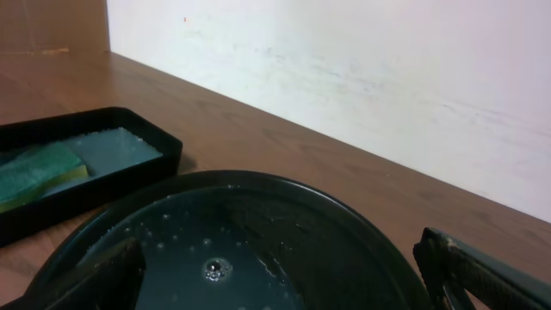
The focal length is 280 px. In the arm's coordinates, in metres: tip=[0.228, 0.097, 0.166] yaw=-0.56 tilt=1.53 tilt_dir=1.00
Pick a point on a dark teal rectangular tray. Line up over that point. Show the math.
Dark teal rectangular tray: at (95, 164)
Going straight down, the gripper lands: below the image
Gap right in the image: about -0.228 m
Gap up in the image: about 0.273 m
Image right, in the arm's axes = (cos(yaw), sin(yaw)) = (cos(-0.56), sin(-0.56)) = (0.847, -0.531)
Image up, in the arm's axes = (-sin(yaw), cos(yaw)) = (0.531, 0.847)
Move = gap right * image right + gap up * image up = -0.228 * (0.847, -0.531) + 0.273 * (0.531, 0.847) = (-0.048, 0.352) m
Target = tip + move = (0.228, 0.097) + (-0.048, 0.352) = (0.180, 0.449) m
Distance to move = sqrt((-0.048)^2 + 0.352^2) = 0.355 m
Already lined up (within 0.02 m)? 0.355 >= 0.02, so no
